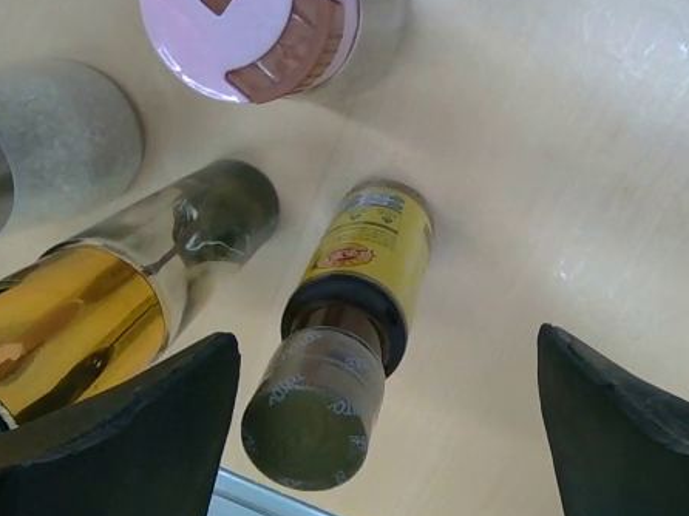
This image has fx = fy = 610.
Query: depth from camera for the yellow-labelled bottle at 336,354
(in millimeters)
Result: Maybe 139 millimeters.
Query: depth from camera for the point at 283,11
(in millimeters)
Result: Maybe 144 millimeters.
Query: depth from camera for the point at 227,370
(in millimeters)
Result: Maybe 142 millimeters.
